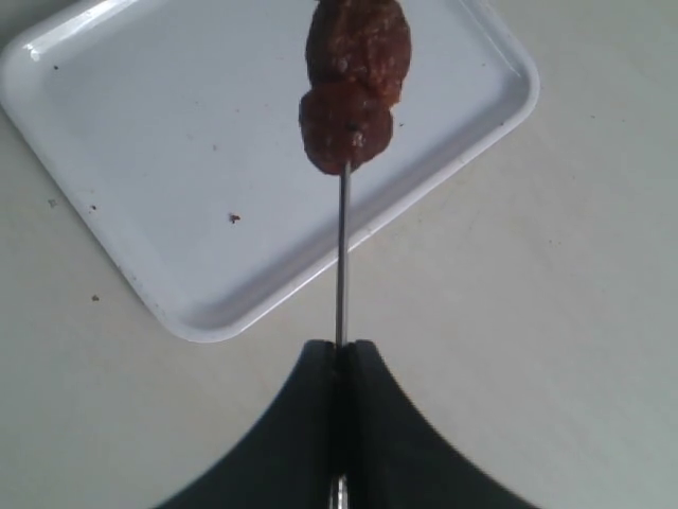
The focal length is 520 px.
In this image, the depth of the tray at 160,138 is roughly 29 cm.
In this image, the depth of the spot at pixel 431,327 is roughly 29 cm.
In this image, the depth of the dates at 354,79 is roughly 11 cm.
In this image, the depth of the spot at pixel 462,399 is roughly 29 cm.
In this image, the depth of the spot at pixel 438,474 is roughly 7 cm.
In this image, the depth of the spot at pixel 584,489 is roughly 29 cm.
